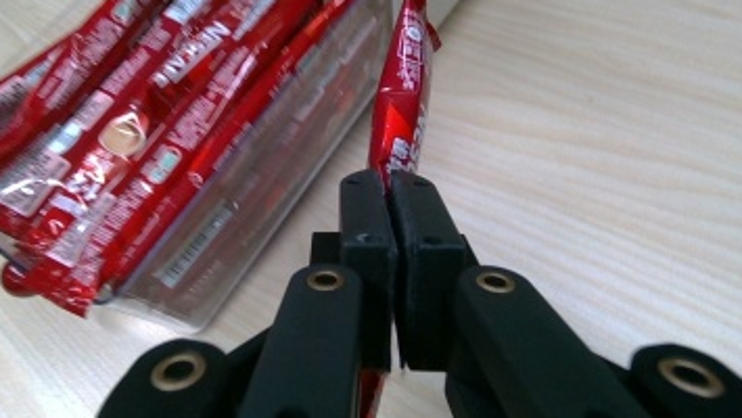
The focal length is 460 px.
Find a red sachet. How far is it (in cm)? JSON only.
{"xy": [99, 42], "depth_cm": 18.6}
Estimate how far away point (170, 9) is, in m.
0.199
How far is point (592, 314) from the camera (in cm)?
17.0
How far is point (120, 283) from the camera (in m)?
0.132
